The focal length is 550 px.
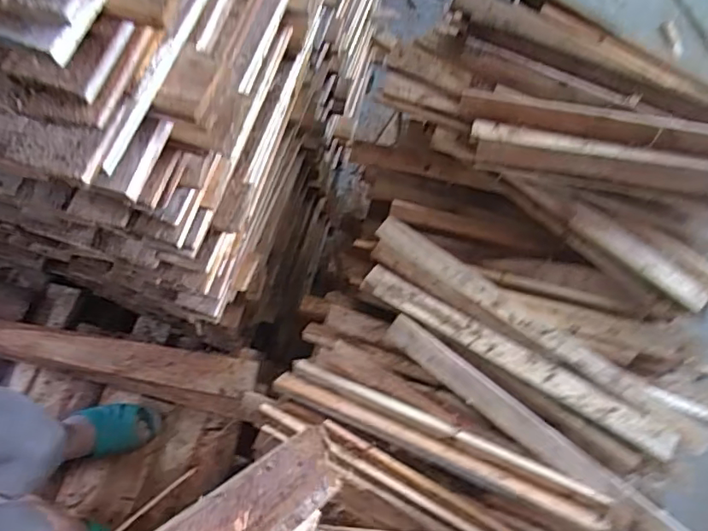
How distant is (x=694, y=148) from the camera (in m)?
0.840

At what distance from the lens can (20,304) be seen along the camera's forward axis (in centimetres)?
114.0

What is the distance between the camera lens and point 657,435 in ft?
2.659

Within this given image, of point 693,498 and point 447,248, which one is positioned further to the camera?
point 693,498

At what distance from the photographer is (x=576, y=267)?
0.909 meters

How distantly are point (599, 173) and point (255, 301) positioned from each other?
2.088 ft

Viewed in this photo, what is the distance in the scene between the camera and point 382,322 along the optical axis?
0.952 m

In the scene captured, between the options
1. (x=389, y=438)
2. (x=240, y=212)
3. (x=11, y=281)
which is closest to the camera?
(x=240, y=212)

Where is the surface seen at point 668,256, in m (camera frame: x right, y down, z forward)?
(0.512, -0.015, 0.890)

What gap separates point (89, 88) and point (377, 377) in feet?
1.995

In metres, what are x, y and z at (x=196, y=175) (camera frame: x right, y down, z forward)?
(-0.179, -0.102, 0.617)

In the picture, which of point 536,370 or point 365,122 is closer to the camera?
point 536,370

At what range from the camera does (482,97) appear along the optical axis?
89.3cm

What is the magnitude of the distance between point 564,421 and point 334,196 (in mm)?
830

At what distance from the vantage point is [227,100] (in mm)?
547

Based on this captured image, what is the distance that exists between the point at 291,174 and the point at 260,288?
0.794ft

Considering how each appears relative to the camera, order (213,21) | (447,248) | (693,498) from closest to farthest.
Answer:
(213,21), (447,248), (693,498)

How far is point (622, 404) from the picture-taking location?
2.716 ft

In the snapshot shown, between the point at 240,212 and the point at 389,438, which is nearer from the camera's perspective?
the point at 240,212

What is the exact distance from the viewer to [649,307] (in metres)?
0.869

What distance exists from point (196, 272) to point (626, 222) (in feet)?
2.293

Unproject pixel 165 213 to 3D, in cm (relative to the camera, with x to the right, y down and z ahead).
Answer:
(-21.2, -5.8, 61.3)

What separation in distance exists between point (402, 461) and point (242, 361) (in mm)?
401
